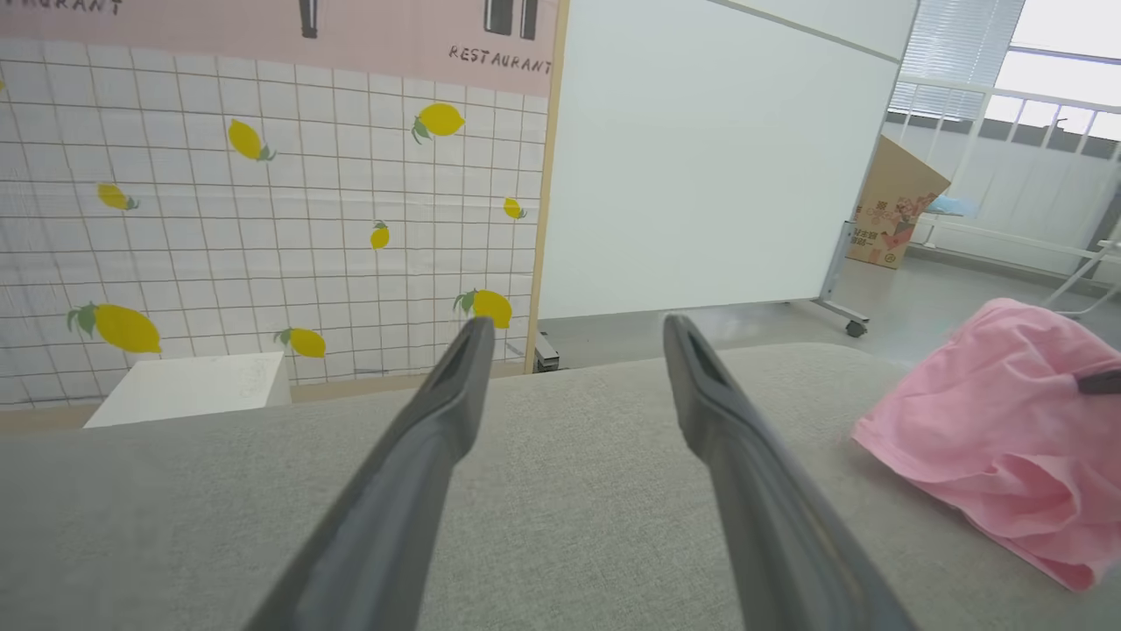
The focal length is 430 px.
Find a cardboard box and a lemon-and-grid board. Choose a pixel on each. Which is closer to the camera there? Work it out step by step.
Cardboard box: pixel (905, 185), depth ≈ 206.6 cm
Lemon-and-grid board: pixel (258, 207), depth ≈ 64.9 cm
Depths: 64.9 < 206.6
Answer: lemon-and-grid board
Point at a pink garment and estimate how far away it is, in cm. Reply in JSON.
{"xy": [986, 430], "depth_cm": 27.4}
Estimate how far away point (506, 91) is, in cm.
71.7
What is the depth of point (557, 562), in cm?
21.5
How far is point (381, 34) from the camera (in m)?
0.62
